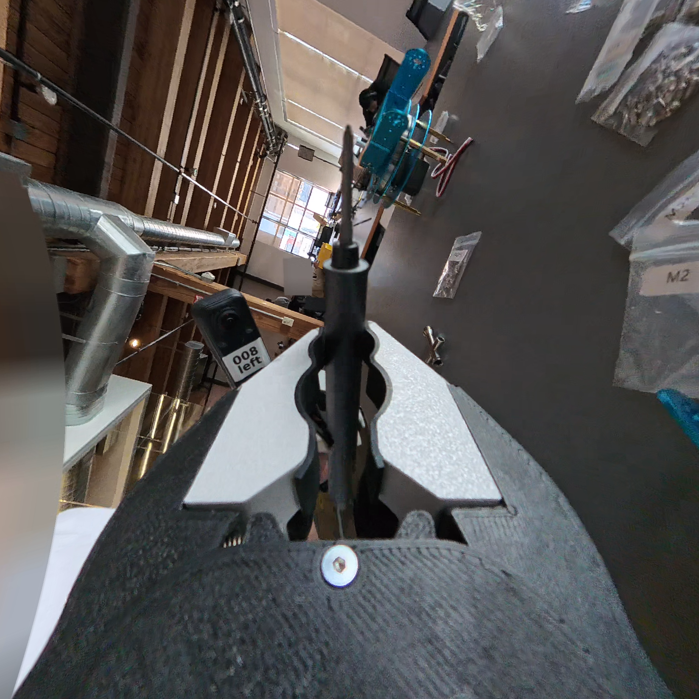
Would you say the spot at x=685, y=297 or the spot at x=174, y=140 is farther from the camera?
The spot at x=174, y=140 lies farther out.
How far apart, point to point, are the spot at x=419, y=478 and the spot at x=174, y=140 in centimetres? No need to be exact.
My estimate is 562 centimeters.
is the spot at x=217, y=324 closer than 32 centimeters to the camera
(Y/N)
Y
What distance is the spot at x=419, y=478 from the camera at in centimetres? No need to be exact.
It's 7 centimeters away.
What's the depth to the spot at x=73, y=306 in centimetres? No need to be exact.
Depth: 279 centimeters.
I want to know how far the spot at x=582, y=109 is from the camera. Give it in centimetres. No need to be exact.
20 centimeters or so.
